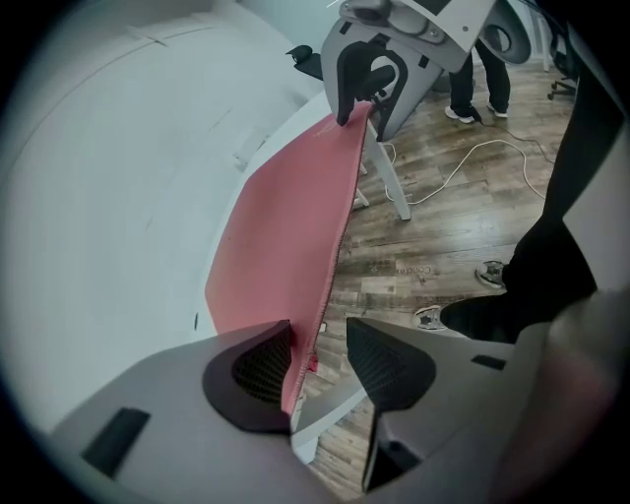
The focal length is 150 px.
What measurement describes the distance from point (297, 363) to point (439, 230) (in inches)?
34.09

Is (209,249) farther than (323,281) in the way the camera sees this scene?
Yes

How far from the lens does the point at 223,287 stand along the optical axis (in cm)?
21.3

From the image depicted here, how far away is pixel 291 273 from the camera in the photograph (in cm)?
11.0

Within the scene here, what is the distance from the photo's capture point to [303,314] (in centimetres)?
9.6

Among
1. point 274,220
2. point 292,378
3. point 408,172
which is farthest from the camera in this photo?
point 408,172

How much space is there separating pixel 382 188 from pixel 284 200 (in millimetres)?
1016

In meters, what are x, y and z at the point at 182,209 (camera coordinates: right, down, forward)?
(-0.626, -0.194, 0.543)

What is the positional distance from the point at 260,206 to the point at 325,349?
3.184 feet

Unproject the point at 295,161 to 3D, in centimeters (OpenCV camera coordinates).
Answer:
(-2.5, -10.9, 16.6)

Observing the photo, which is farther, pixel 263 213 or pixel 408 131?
pixel 408 131

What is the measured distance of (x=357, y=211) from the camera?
103.1 cm

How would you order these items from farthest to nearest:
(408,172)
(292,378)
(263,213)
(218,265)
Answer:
1. (408,172)
2. (218,265)
3. (263,213)
4. (292,378)

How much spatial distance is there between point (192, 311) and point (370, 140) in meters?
0.973

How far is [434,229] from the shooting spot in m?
0.655

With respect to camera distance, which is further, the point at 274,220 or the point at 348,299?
the point at 348,299

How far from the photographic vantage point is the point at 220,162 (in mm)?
671

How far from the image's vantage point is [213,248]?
0.499 meters

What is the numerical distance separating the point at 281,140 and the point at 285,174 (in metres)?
0.344

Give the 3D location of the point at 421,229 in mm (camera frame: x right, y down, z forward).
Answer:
(568, -112, 702)

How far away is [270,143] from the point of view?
0.494 meters

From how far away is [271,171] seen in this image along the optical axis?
22.0cm

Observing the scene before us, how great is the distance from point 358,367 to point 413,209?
925 mm
